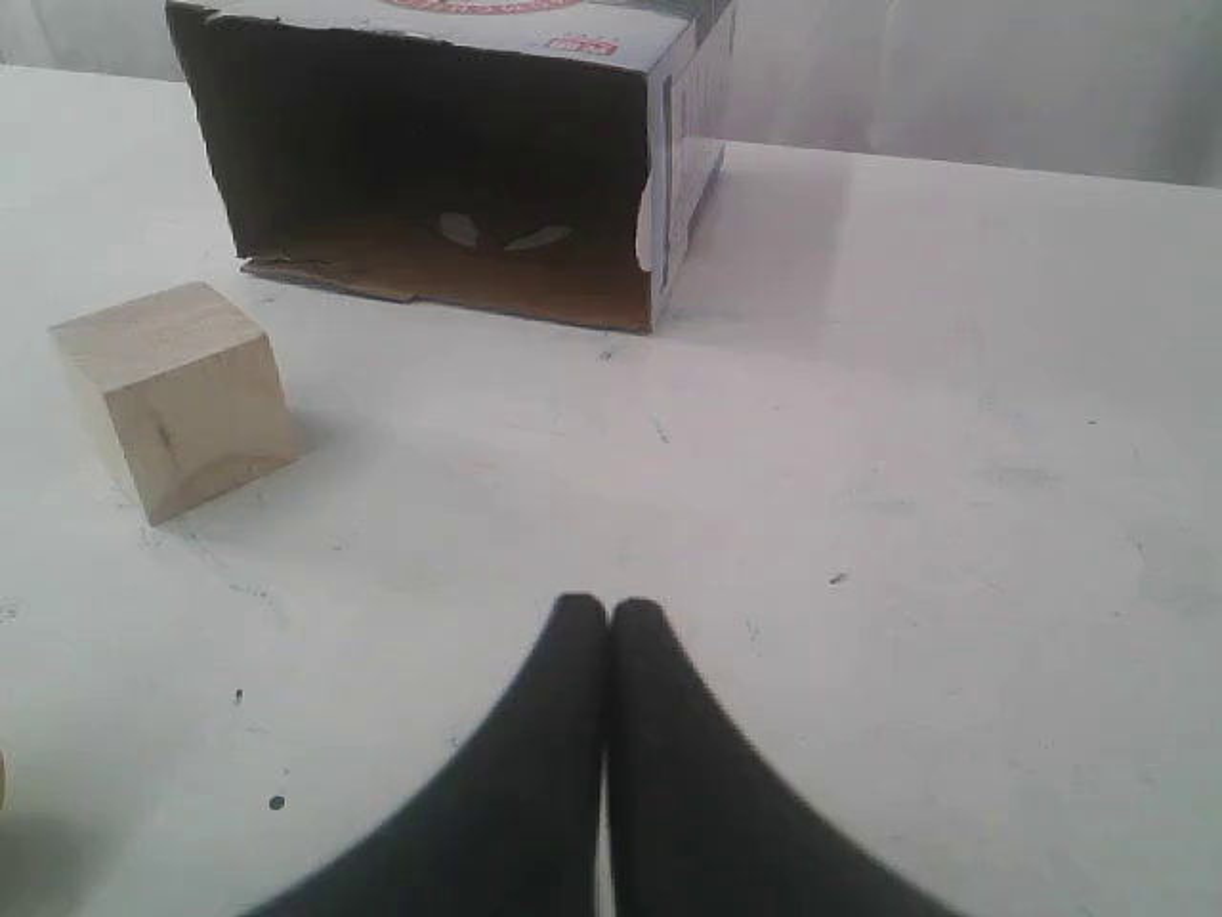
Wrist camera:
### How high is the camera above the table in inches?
The camera is at 10.0in.

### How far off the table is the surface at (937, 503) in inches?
It's 0.0in up.

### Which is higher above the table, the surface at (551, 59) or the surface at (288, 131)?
It's the surface at (551, 59).

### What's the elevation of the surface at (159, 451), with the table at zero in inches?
Its height is 1.2in.

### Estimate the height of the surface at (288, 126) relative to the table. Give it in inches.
It's 2.6in up.

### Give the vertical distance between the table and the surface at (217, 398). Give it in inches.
It's 1.7in up.

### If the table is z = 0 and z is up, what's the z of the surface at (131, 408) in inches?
It's 2.1in up.

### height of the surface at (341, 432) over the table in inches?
It's 0.0in up.

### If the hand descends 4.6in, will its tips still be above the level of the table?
yes

